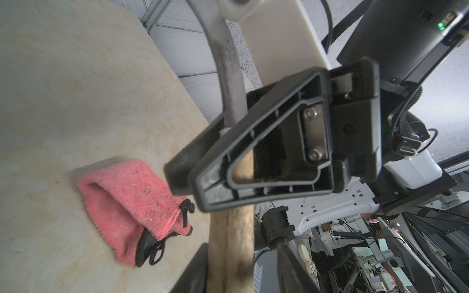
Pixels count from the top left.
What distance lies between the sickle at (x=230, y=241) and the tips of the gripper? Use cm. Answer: 2.7 cm
